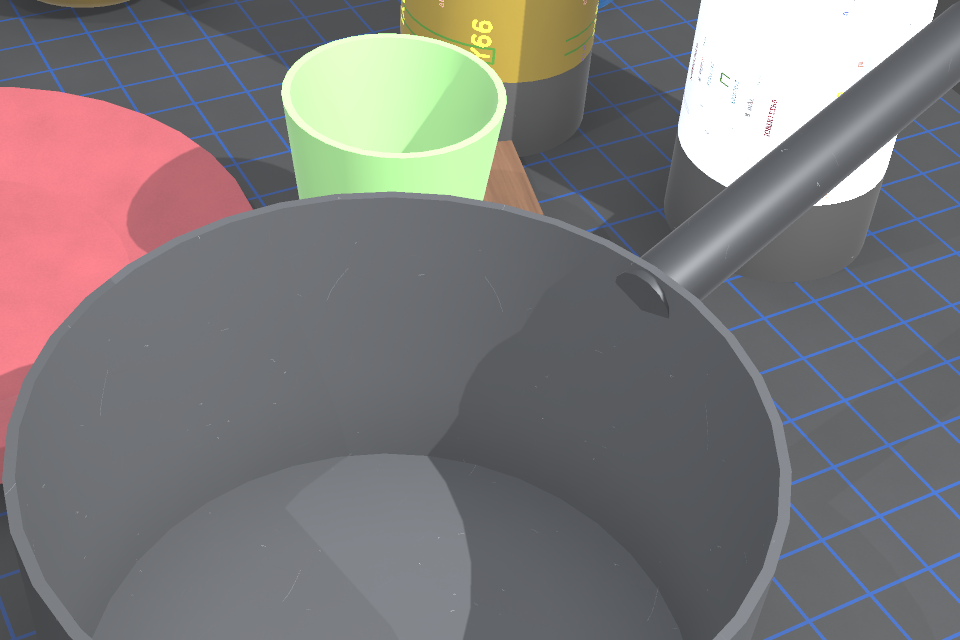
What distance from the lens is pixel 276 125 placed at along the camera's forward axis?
68.3cm

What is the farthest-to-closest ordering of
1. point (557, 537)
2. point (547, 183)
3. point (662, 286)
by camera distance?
1. point (547, 183)
2. point (557, 537)
3. point (662, 286)

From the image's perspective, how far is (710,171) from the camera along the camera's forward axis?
0.61 m

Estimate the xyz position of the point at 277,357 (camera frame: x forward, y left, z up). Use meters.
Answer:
(0.488, 0.066, -0.012)

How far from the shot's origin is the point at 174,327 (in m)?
0.45

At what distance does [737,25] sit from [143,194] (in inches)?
9.86

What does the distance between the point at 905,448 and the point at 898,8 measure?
16.1cm

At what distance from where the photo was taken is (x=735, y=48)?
0.57m

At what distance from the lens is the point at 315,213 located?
0.46 meters

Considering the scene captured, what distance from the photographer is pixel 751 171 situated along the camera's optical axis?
18.47 inches

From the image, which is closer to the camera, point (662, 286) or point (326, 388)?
point (662, 286)

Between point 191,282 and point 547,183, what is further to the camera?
point 547,183

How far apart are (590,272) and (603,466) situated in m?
0.07

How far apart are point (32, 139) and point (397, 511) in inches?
10.05

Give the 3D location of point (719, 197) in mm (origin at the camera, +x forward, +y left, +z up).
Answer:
(463, -74, 38)

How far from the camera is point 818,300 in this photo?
616mm

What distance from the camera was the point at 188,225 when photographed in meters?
0.61

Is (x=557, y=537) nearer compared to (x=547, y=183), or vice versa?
(x=557, y=537)

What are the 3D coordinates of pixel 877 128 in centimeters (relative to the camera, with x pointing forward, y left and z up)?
(48.3, -12.8, 6.2)

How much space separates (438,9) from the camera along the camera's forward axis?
2.087ft

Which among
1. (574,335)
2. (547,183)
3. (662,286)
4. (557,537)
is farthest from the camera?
(547,183)

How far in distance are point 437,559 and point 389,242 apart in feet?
0.35

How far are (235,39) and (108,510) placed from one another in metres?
0.34
